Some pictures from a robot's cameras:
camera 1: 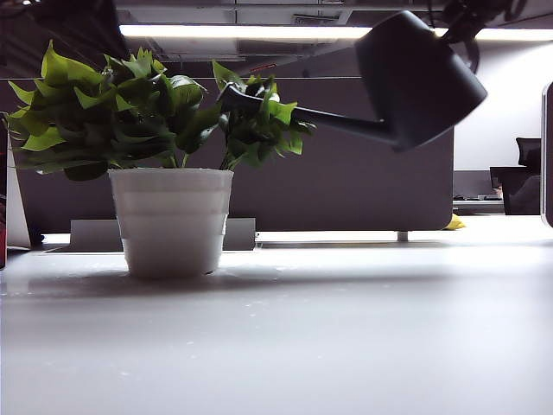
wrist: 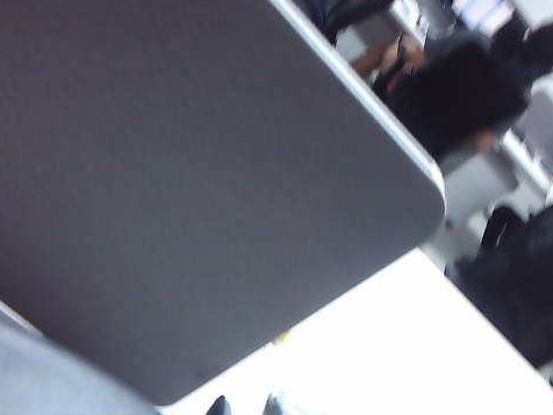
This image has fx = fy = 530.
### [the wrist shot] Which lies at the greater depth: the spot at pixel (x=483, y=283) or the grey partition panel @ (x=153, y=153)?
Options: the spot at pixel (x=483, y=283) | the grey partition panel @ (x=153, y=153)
the spot at pixel (x=483, y=283)

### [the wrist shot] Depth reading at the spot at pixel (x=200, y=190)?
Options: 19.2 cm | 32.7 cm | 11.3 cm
32.7 cm

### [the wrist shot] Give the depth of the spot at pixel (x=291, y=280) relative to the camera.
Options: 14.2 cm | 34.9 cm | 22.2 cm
34.9 cm

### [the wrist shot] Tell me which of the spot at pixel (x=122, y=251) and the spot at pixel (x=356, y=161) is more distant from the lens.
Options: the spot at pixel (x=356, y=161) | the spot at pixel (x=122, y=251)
the spot at pixel (x=122, y=251)

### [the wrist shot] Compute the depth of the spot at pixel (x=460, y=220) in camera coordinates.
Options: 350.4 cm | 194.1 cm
350.4 cm

